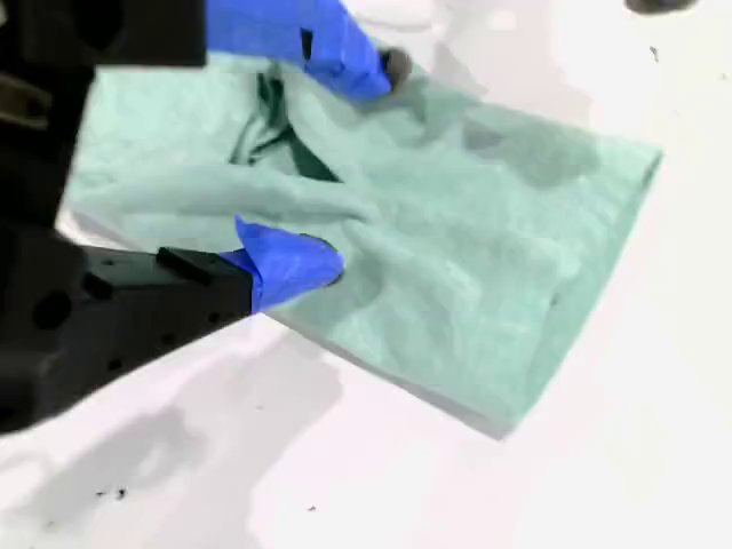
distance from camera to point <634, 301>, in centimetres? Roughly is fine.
The depth is 19cm.
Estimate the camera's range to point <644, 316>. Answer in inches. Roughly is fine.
7in from the camera.
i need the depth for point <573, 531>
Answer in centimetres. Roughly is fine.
Somewhere near 16cm.
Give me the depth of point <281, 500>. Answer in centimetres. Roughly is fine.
Estimated at 17cm.
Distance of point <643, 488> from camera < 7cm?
No.
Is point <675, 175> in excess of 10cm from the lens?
Yes.
